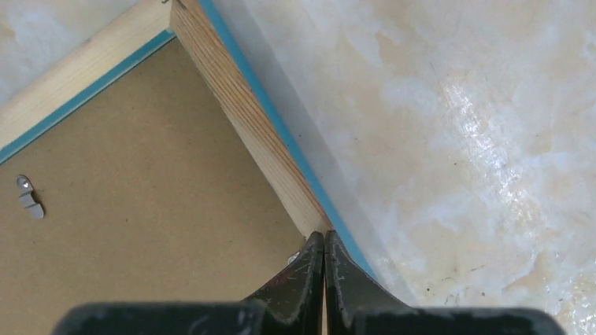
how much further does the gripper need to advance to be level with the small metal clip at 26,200 approx. 2.9 cm
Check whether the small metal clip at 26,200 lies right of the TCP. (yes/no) no
